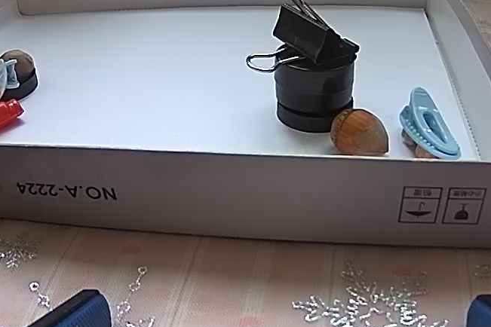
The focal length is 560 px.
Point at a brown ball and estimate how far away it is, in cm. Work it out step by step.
Position in the image: (357, 132)
Endpoints: (330, 132), (386, 132)
Span in the image = 386 - 330 = 56 px
Actual span: about 2.2 cm
Distance = focal length * actual span / span in the image = 560 * 2.2 / 56 = 22.0 cm
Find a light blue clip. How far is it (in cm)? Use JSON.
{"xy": [423, 126], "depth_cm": 21.7}
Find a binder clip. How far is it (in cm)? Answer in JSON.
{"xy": [314, 61], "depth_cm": 21.9}
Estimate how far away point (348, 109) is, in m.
0.239
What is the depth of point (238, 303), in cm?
16.3
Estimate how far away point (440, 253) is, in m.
0.180
